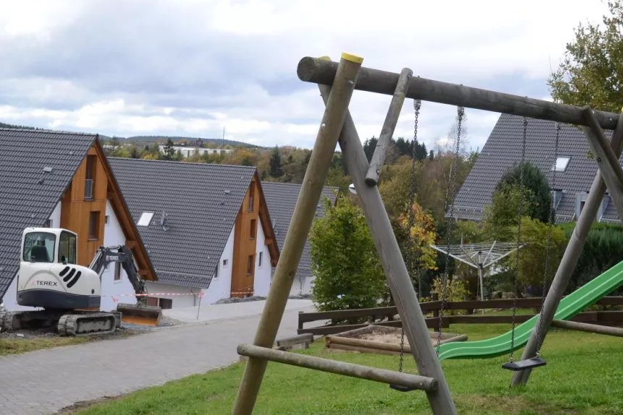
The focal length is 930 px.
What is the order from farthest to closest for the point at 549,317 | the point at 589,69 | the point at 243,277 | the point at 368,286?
the point at 243,277 > the point at 368,286 > the point at 589,69 > the point at 549,317

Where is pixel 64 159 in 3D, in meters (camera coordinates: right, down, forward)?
(-8.09, -1.59, 30.60)

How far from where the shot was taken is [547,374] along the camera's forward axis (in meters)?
11.1

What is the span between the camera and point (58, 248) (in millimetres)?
23673

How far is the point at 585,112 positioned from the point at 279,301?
133 inches

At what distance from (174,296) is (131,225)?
20.9 feet

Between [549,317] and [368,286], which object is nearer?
[549,317]

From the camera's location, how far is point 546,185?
105 feet

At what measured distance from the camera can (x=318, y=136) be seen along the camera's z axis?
20.6ft

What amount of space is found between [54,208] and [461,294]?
12.9m

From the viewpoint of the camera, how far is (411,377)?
612cm

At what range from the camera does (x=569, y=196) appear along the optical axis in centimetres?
3618

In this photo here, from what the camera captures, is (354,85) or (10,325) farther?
(10,325)

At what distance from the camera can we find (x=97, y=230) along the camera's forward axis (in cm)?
3396

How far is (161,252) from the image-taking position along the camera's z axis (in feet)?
149

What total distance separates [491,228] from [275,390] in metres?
18.6

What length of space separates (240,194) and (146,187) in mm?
5204

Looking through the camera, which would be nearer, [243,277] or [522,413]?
[522,413]

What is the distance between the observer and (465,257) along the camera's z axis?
924 inches

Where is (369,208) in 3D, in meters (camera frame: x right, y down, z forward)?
(0.39, 0.01, 6.31)

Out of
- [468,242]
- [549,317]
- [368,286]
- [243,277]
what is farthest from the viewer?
[243,277]

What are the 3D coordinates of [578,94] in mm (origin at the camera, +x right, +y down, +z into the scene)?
(5917, -2496, 20606)

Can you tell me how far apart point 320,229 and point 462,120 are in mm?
16058
